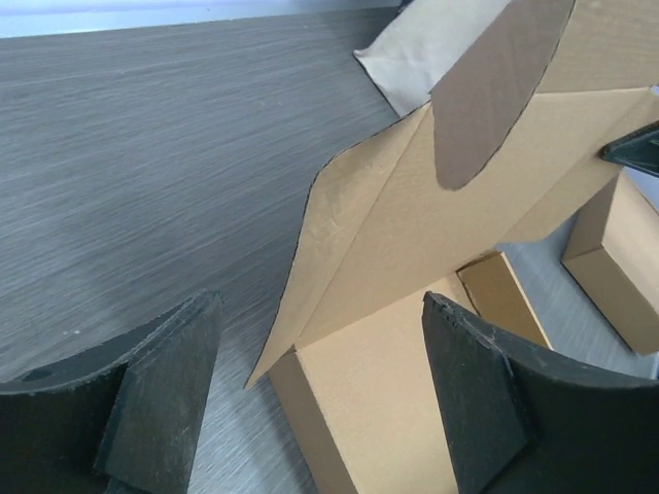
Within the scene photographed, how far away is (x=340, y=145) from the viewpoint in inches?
17.71

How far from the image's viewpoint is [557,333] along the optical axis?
527 millimetres

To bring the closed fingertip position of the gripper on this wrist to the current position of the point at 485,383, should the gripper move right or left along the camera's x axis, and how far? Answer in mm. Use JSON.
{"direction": "right", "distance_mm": 38}

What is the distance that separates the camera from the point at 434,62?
0.490 metres

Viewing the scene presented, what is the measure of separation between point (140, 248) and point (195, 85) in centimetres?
17.4

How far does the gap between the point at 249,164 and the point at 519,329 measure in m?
0.320

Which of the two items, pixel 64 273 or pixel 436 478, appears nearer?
pixel 64 273

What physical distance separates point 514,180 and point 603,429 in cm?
26.0

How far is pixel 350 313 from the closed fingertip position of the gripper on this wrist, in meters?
0.183

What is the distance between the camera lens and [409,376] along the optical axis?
378 millimetres

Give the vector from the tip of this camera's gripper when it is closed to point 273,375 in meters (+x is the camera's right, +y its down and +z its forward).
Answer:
(-0.039, 0.076, 0.152)

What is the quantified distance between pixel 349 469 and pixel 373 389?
9.8cm

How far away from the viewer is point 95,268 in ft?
0.906

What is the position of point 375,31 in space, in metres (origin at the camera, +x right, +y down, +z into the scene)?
(0.065, -0.314, 0.578)

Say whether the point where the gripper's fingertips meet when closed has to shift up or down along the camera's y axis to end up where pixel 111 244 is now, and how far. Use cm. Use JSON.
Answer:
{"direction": "up", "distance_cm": 2.2}

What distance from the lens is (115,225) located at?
0.962 ft

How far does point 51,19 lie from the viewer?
0.333 m

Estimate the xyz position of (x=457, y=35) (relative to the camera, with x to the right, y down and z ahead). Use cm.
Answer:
(14.9, -25.0, 46.8)

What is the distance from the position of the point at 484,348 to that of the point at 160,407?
76 mm

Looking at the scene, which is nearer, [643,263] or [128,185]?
[128,185]

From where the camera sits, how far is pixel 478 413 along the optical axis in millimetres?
95

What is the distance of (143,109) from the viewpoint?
0.341 metres

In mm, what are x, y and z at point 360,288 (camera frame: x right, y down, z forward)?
(22, 28, 288)

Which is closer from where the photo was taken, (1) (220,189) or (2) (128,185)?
(2) (128,185)

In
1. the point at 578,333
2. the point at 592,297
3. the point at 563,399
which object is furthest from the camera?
the point at 592,297

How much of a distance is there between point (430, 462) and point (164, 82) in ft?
1.356

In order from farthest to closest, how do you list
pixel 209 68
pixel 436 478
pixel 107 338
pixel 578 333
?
pixel 578 333 > pixel 209 68 > pixel 436 478 > pixel 107 338
